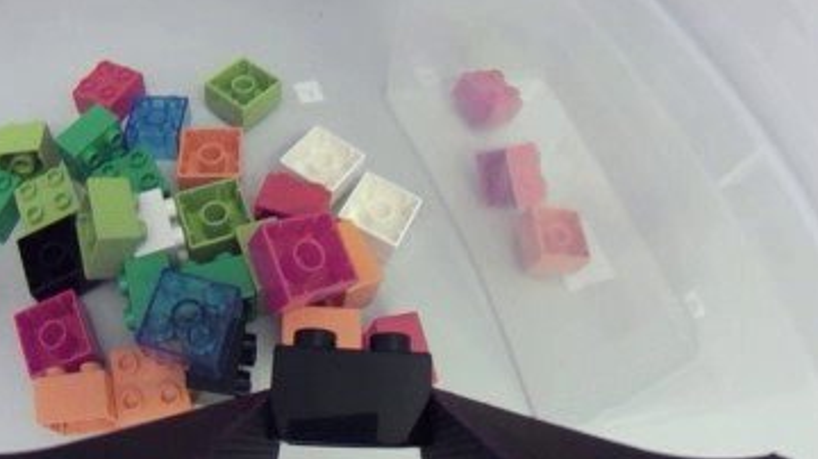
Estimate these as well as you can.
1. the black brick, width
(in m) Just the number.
0.018
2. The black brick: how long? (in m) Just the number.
0.030
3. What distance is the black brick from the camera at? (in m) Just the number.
0.097
